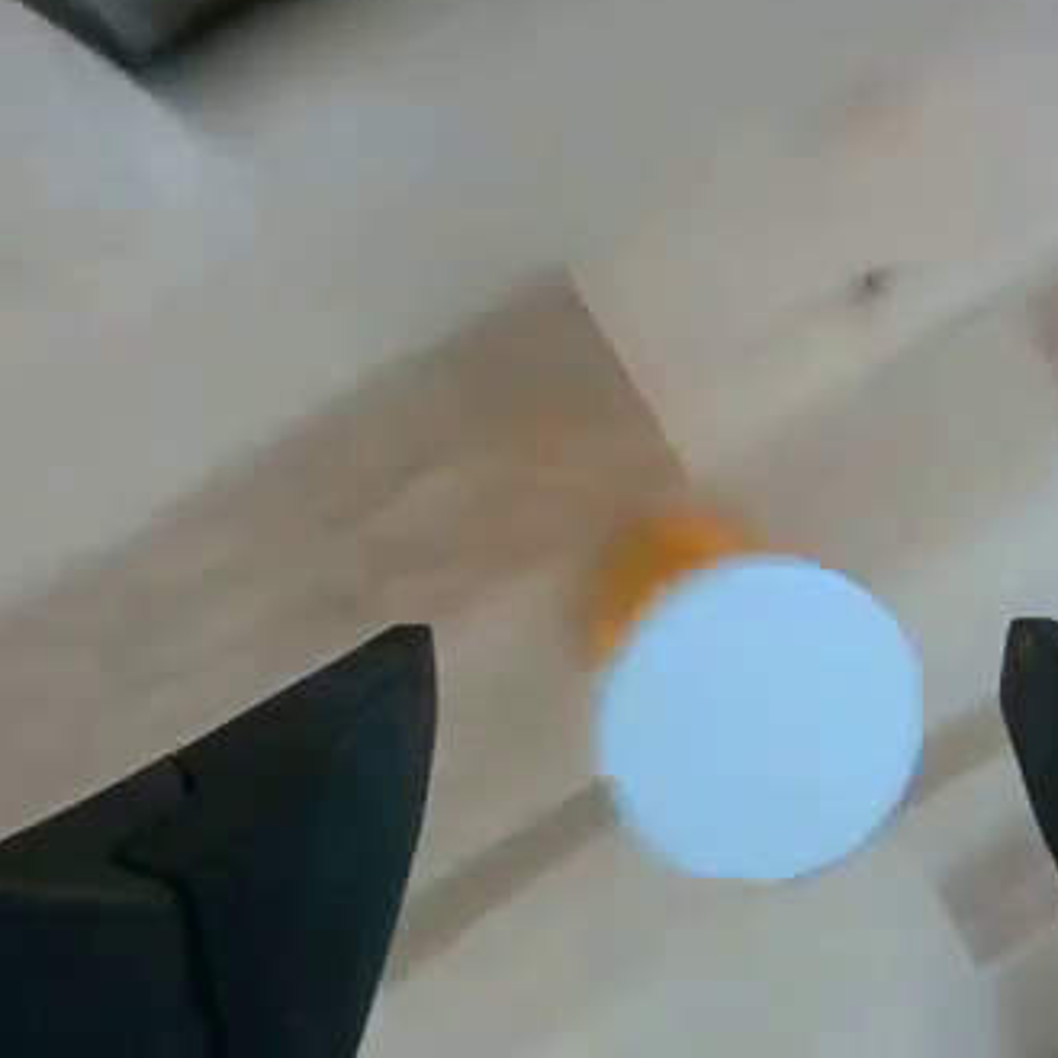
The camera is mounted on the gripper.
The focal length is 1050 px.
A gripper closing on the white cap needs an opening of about 4.2 cm.
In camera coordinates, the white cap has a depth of 13.3 cm.
